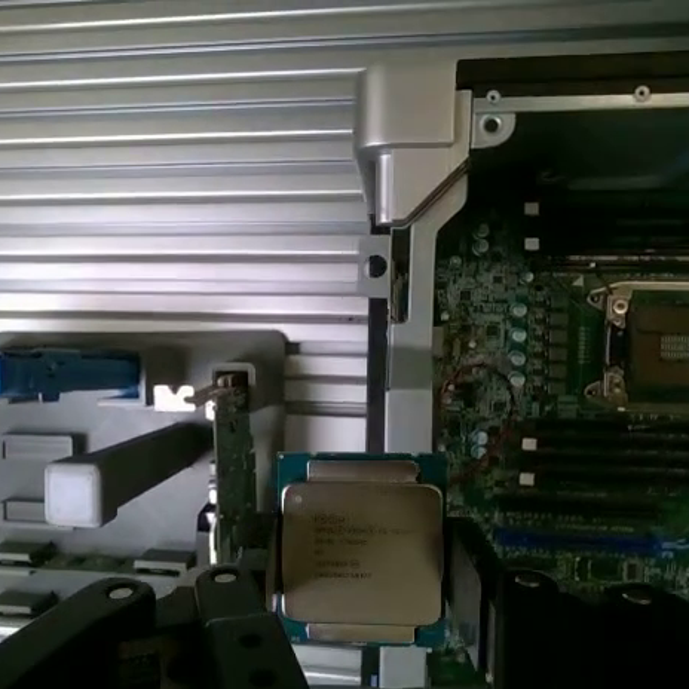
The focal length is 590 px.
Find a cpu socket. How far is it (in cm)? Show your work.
Location: (680, 337)
Opposite edges: (672, 410), (676, 282)
Size in the image = √((676 - 672)² + (410 - 282)²) = 128 px
Actual size ≈ 7.5 cm
Distance from the camera = focal length × actual size / size in the image = 590 × 7.5 / 128 = 34.6 cm
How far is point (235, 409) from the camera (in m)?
0.336
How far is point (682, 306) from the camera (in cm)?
33.7
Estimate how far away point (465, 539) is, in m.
0.131
